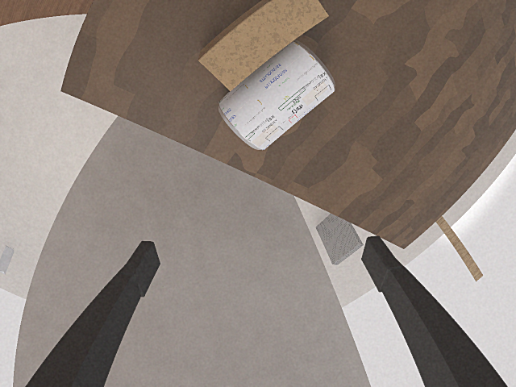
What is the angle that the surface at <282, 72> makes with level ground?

approximately 43 deg

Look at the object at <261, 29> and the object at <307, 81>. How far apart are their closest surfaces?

approximately 0.007 meters

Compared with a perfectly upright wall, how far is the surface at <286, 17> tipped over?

approximately 90 deg

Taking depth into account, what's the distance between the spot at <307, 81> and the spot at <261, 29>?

approximately 0.065 meters

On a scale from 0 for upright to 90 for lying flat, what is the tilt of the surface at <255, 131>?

approximately 87 deg

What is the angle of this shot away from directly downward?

approximately 44 deg

